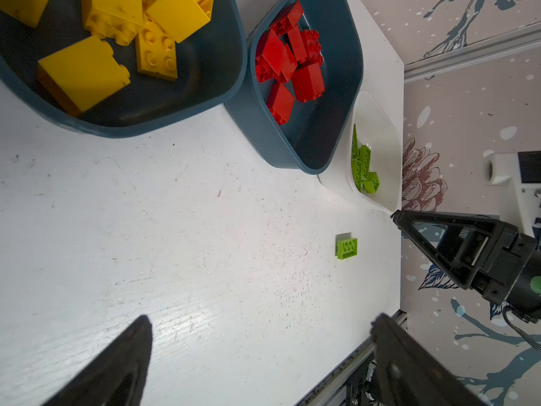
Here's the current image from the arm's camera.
<question>Would you mind estimating how wide the yellow oblong lego at (81, 73) is?
1: 4.5 cm 2: 14.7 cm 3: 2.5 cm 4: 8.1 cm</question>
<answer>1</answer>
<question>the depth at the green lego at (346, 247)?
1: 94.0 cm 2: 22.2 cm 3: 45.7 cm</question>
<answer>3</answer>
<question>How far off is the white container at (377, 133) from whoever took this picture?
1: 97.6 cm 2: 187.2 cm 3: 50.9 cm</question>
<answer>3</answer>
